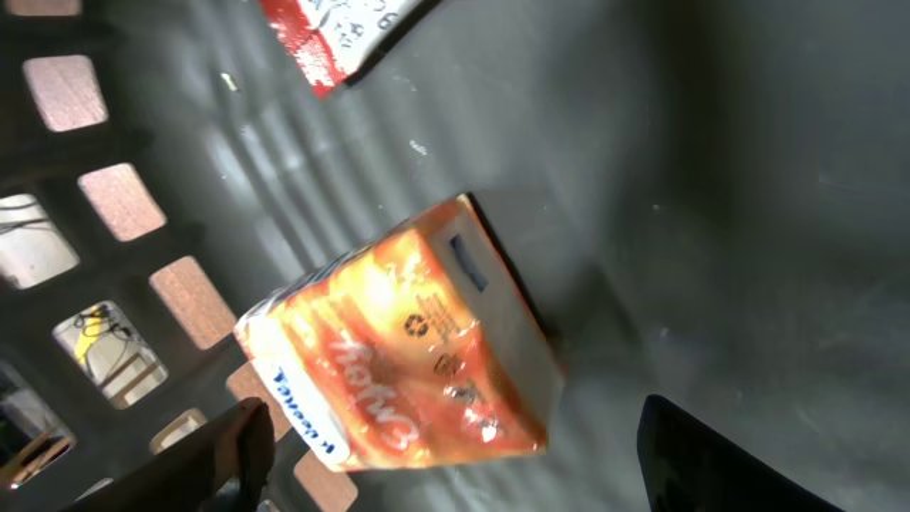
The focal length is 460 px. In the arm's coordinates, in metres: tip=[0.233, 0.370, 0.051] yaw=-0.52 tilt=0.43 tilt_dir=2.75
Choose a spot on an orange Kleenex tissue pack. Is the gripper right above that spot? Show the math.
Orange Kleenex tissue pack: at (395, 347)
Going straight down, the gripper lands at: (455, 412)
Offset right in the picture ≈ -0.015 m
Offset up in the picture ≈ 0.011 m
Picture right, in the arm's axes = (cos(yaw), sin(yaw)) = (cos(-0.52), sin(-0.52)) = (0.868, -0.497)
Picture up, in the arm's axes = (-sin(yaw), cos(yaw)) = (0.497, 0.868)
Move = offset right * picture right + offset up * picture up = -0.015 * (0.868, -0.497) + 0.011 * (0.497, 0.868) = (-0.008, 0.017) m
New position = tip + move = (0.233, 0.370) + (-0.008, 0.017) = (0.225, 0.387) m
Length of the move = sqrt((-0.008)^2 + 0.017^2) = 0.019 m
Lined up (within 0.02 m)? 0.019 < 0.02, so yes
